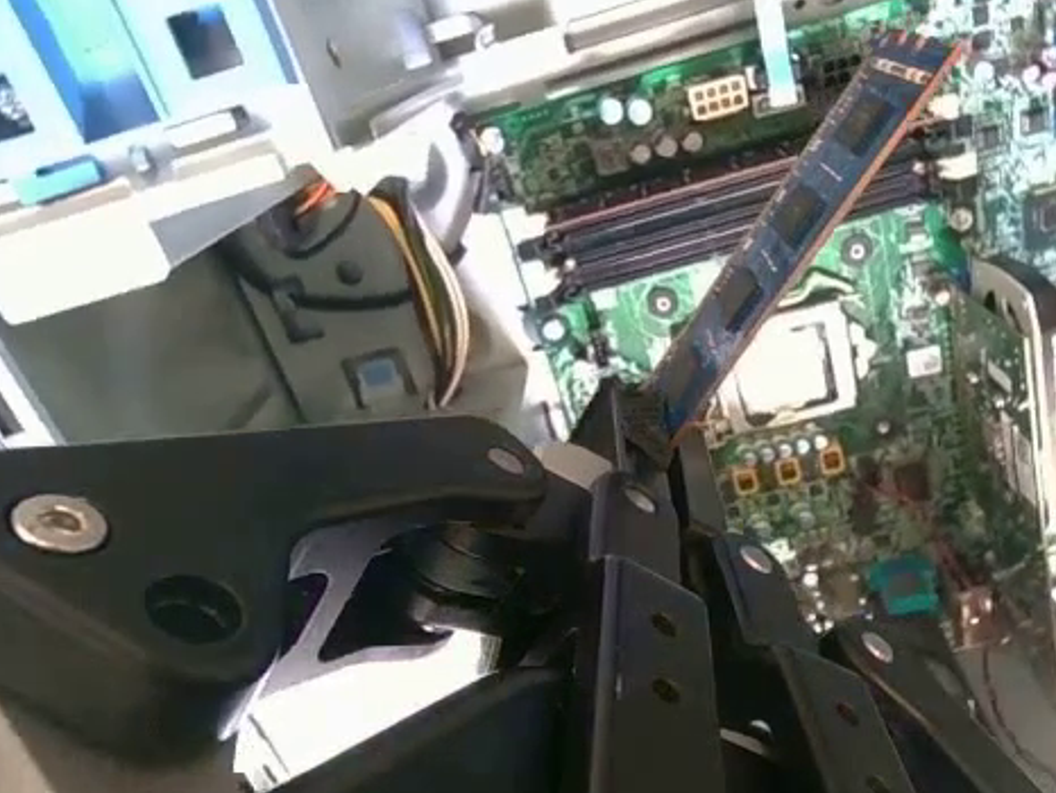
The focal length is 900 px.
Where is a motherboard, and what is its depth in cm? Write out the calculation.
Location: (950, 415)
Edge pixels: (829, 16), (997, 632)
Size in pixels = √((997 - 829)² + (632 - 16)²) = 638 px
Real size ≈ 25.4 cm
Depth = focal length · real size / size in pixels = 900 · 25.4 / 638 = 35.8 cm
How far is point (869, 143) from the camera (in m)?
0.13
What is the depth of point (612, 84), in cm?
30.6
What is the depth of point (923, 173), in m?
0.31
